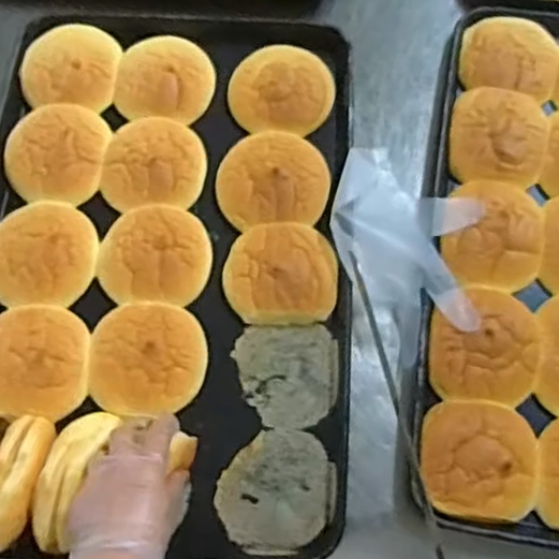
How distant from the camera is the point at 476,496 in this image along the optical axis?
66.0 centimetres

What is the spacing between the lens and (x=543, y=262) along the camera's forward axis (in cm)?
73.6

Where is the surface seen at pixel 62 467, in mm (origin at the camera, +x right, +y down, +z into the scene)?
(-190, 165, 661)

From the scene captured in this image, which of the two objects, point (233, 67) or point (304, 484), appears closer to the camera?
point (304, 484)

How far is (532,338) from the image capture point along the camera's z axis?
699 millimetres

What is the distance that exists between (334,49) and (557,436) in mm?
486

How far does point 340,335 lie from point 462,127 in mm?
269

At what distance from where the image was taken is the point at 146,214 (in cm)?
76.9

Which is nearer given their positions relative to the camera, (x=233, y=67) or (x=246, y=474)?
(x=246, y=474)

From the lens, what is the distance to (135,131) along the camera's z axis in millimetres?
786

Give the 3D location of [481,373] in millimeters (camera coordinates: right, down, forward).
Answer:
(202, 93, 688)

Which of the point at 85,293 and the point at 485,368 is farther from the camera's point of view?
the point at 85,293

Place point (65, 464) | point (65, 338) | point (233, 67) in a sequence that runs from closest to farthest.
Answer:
point (65, 464) → point (65, 338) → point (233, 67)

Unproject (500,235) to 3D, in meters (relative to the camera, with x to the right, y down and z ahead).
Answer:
(0.236, -0.047, 0.721)

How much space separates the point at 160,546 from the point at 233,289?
0.258m

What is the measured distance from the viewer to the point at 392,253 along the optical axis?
733 mm

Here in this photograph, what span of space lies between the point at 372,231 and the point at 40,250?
0.346 m

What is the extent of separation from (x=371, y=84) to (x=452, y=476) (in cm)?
44.7

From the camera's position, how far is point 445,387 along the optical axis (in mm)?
696

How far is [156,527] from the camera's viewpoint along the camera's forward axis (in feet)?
1.949

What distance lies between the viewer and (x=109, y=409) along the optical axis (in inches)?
28.36

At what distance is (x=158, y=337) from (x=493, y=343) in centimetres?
33.3

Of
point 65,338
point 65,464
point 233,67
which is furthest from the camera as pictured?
point 233,67
